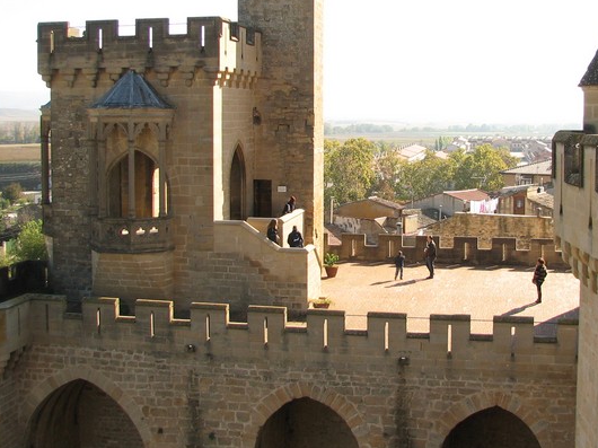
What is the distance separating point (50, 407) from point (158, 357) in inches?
140

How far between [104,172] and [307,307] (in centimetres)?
583

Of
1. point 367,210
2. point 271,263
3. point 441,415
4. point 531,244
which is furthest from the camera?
point 367,210

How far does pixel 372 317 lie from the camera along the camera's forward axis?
17742mm

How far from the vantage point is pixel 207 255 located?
69.5ft

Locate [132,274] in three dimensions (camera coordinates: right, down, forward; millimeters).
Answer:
(-3904, 1185, 20935)

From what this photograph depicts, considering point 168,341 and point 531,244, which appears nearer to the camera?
point 168,341

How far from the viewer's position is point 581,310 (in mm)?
12033

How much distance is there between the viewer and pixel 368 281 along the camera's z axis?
24066 mm

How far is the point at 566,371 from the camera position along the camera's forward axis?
668 inches

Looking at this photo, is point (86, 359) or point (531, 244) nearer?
point (86, 359)

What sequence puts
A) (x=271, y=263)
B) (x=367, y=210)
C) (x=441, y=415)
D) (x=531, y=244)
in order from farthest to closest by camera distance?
(x=367, y=210) → (x=531, y=244) → (x=271, y=263) → (x=441, y=415)

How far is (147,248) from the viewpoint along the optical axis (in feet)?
68.4

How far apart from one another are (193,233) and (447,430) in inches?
300

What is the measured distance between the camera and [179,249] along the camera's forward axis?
69.9 feet

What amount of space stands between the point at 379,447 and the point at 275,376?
2.56 meters

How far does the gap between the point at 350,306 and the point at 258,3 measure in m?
8.69

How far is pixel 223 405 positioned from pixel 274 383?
1.24 metres

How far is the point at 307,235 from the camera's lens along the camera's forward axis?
2482 cm

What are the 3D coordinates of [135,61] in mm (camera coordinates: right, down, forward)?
(-3926, -3917, 21219)

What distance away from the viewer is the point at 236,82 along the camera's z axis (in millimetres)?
22504

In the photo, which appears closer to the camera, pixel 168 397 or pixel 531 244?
pixel 168 397

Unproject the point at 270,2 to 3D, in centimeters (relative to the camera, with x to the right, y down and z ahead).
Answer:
(-79, -603, 2378)
